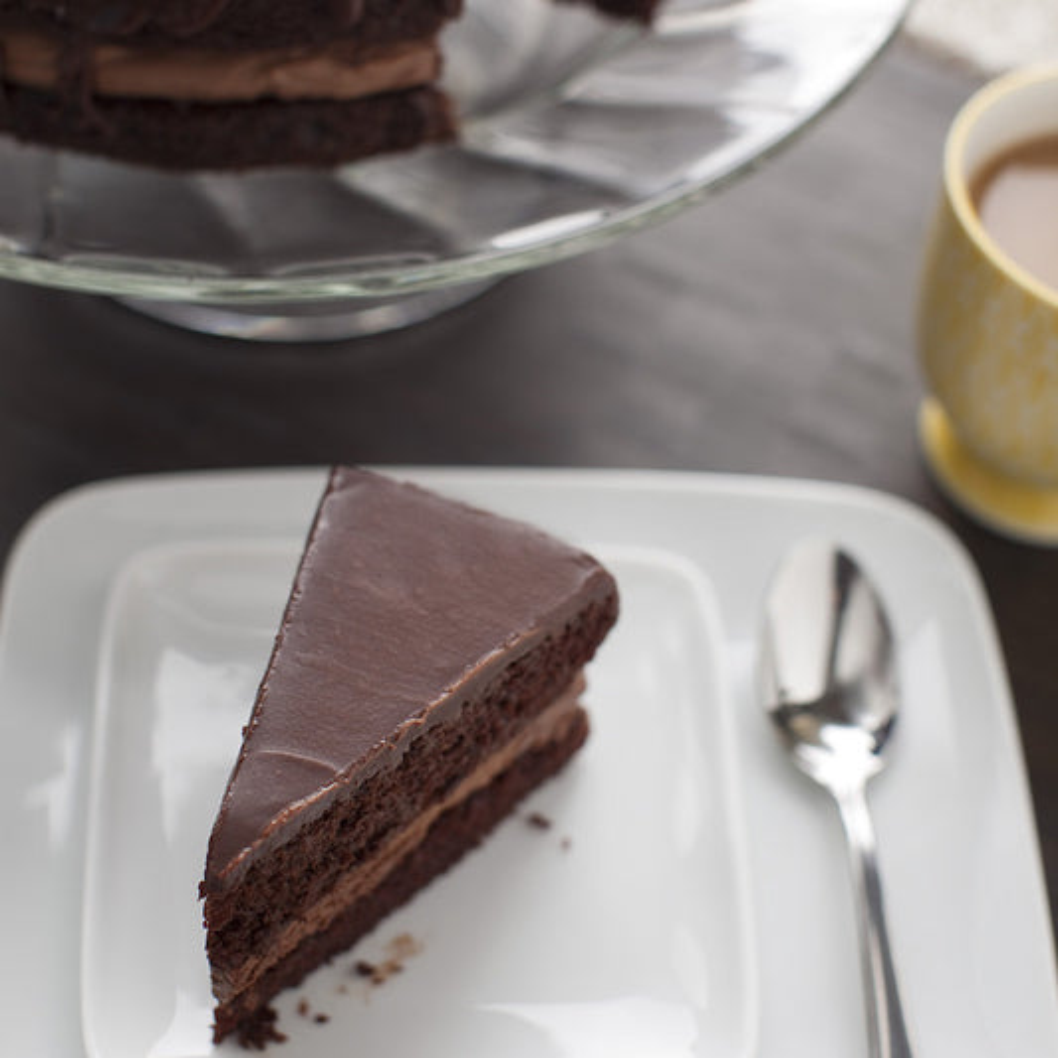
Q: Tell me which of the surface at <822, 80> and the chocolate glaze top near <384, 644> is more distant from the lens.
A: surface at <822, 80>
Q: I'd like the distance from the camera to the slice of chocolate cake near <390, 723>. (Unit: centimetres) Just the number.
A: 43.8
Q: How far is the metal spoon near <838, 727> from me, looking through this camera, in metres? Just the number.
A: 0.490
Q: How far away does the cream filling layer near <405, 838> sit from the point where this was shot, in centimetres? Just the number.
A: 47.0
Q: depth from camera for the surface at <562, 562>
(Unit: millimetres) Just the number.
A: 464
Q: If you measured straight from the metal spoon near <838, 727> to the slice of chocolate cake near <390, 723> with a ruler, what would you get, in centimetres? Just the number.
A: 10.2
